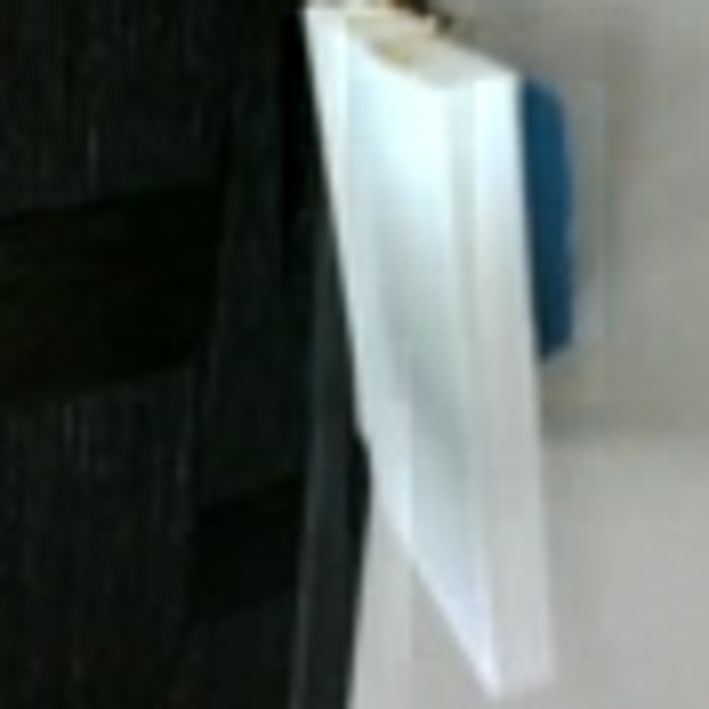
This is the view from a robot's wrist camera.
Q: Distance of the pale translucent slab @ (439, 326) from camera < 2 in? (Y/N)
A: N.
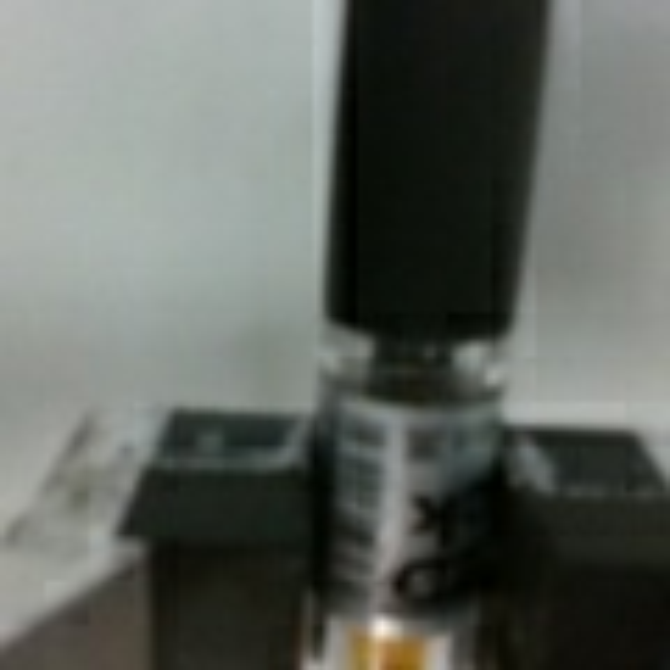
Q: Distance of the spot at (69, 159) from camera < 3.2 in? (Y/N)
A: N.
